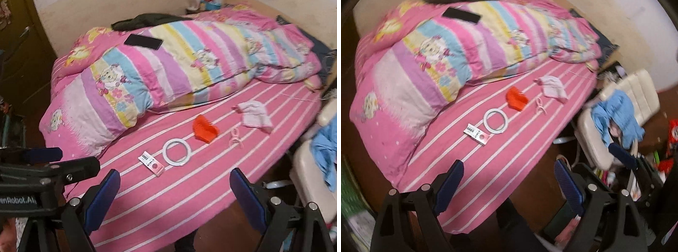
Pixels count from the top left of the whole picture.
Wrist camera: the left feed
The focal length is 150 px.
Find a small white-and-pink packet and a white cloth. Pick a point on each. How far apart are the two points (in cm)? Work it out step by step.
Small white-and-pink packet: at (150, 163), depth ≈ 48.3 cm
White cloth: at (256, 116), depth ≈ 57.8 cm
Difference in the image plane ≈ 46.3 cm
Depth difference = 57.8 − 48.3 = 9.5 cm
Distance = √(difference in the image plane² + depth difference²) = √(46.3² + 9.5²) = 47.3 cm
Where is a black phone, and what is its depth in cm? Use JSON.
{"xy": [144, 41], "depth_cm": 55.0}
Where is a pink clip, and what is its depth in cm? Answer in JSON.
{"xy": [236, 139], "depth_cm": 55.4}
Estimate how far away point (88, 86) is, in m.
0.475
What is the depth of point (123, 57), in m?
0.501
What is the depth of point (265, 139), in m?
0.559
